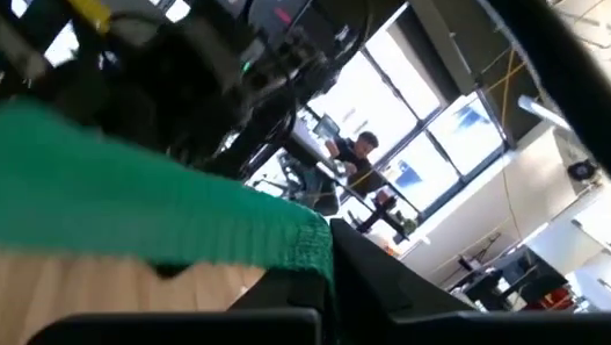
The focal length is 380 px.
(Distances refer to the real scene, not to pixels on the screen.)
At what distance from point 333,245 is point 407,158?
4562 mm

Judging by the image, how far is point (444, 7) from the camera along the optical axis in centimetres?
368.2

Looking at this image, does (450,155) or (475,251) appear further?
(475,251)

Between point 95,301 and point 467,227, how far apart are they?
5.079m

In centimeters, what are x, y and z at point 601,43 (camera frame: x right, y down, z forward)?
(248.4, -108.4, 319.8)

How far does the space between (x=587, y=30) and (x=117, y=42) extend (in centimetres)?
400.5

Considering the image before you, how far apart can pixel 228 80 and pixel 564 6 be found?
12.600 feet

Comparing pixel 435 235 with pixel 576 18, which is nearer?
pixel 576 18

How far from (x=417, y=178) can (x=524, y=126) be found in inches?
53.53

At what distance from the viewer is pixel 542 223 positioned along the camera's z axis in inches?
197.61

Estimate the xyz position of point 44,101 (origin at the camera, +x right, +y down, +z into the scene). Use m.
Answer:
(-0.119, -0.032, 0.166)

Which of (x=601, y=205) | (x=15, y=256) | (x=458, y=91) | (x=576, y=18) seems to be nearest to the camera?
(x=15, y=256)

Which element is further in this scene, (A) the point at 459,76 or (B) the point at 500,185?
(B) the point at 500,185

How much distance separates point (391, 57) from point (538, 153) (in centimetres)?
229.2

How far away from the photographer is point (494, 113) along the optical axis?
14.108ft

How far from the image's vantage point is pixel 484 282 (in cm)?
329.7

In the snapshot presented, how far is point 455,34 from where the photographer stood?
150.62 inches

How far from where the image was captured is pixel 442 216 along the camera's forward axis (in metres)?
4.825

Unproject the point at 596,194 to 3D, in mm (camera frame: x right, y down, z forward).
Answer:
(3608, 273, 4738)

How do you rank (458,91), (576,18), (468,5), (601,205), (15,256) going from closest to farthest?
(15,256), (576,18), (468,5), (458,91), (601,205)

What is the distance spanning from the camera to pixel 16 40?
0.179 metres

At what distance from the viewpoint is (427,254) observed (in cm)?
500.6

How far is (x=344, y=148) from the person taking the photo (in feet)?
11.226
